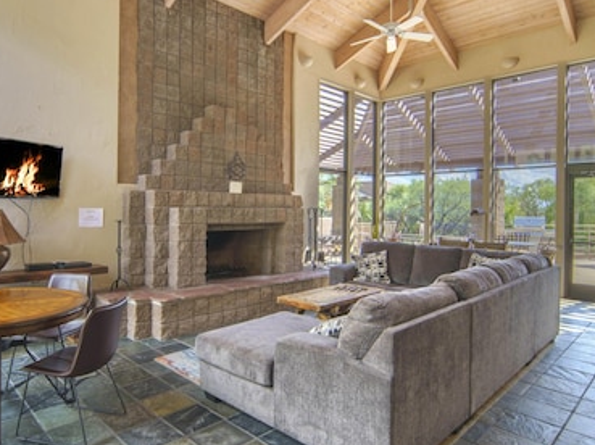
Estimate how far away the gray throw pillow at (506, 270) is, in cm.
336.9
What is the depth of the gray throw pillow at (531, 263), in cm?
387.2
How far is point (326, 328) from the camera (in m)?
2.428
